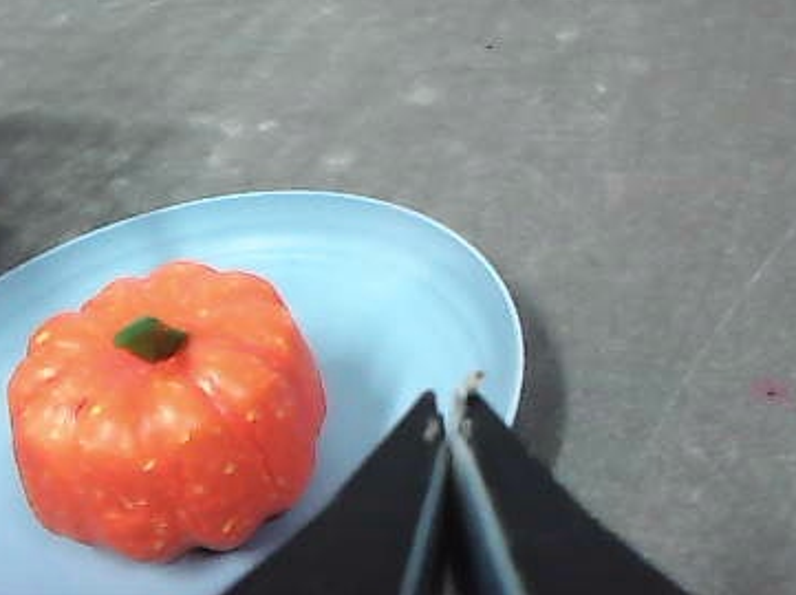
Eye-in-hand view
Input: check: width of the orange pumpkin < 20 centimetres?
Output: Yes.
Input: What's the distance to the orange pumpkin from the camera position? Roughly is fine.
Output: About 24 centimetres.
